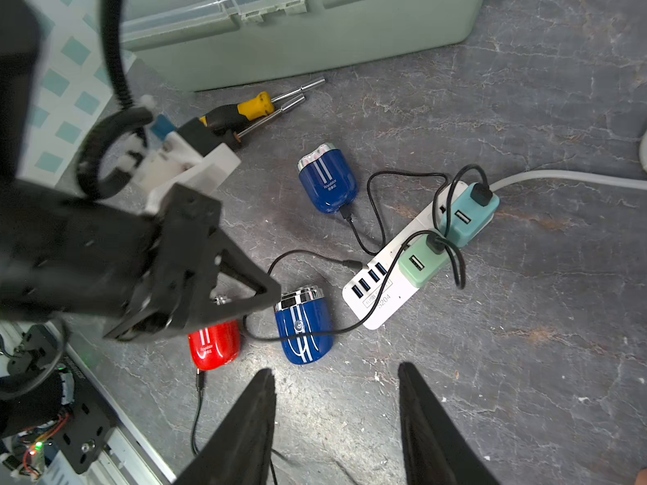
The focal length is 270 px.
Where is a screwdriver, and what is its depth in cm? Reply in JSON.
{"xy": [227, 117], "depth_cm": 35.7}
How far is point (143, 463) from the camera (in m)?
0.319
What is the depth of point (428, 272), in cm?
21.3
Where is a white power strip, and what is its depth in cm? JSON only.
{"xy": [401, 290], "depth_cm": 26.0}
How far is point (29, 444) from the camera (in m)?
0.342
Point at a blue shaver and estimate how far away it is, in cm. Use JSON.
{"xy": [328, 180], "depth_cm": 30.0}
